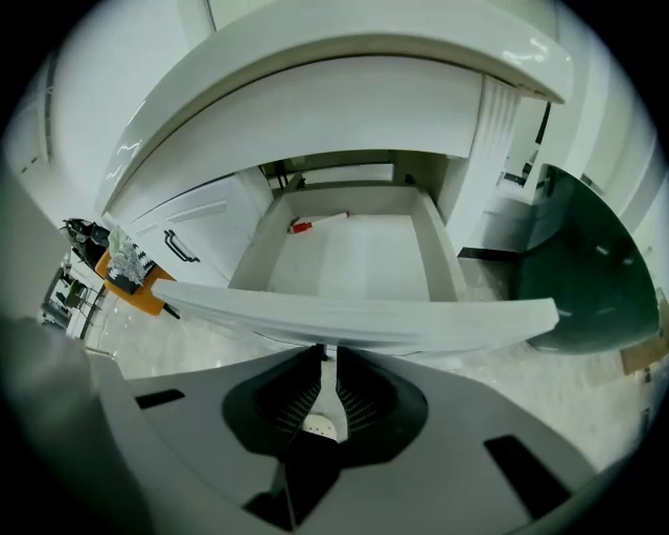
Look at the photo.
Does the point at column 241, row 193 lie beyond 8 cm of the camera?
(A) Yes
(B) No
A
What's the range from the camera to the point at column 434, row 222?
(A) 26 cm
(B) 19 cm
B
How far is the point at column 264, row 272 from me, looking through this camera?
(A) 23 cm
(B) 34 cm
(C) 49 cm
A
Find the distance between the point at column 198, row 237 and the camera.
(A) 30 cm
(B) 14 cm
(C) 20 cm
A
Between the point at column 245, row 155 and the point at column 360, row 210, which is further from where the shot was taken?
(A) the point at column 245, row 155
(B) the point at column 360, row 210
B
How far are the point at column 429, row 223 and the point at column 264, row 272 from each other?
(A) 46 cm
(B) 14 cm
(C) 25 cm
C
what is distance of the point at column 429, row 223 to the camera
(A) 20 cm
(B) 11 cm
A
